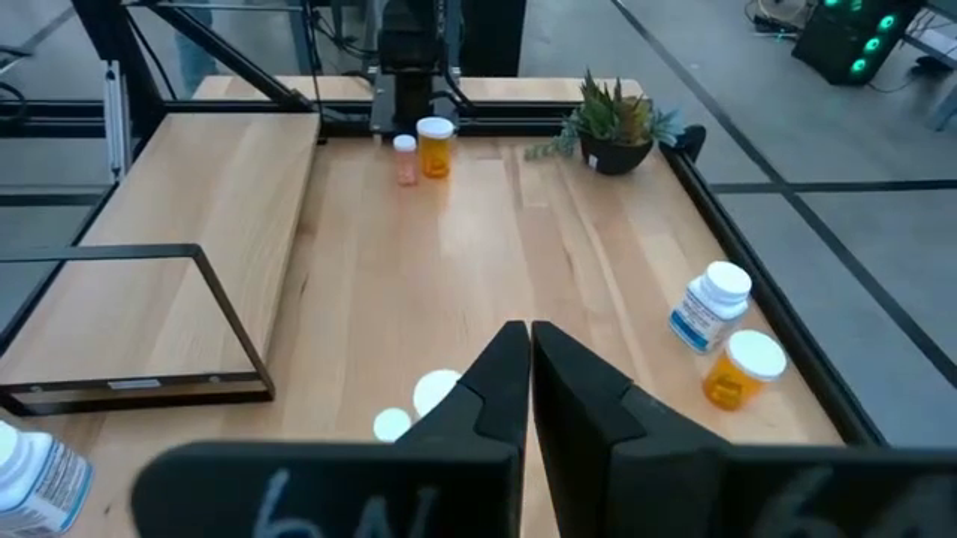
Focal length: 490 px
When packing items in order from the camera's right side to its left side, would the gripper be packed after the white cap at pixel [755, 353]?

yes

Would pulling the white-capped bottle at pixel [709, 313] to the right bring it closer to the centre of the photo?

no

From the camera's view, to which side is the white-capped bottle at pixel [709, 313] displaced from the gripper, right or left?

right

